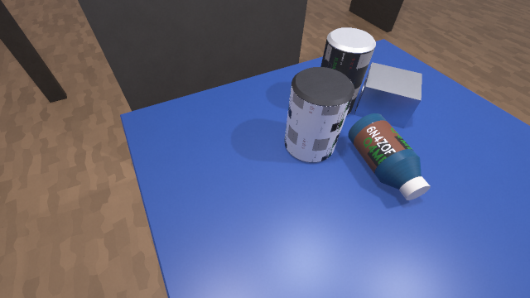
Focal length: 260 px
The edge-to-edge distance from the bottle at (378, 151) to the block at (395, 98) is 4 centimetres.
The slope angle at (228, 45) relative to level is 90°.
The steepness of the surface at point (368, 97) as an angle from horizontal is 90°.
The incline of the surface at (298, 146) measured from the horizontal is 90°.
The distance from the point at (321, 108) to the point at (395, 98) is 17 centimetres.
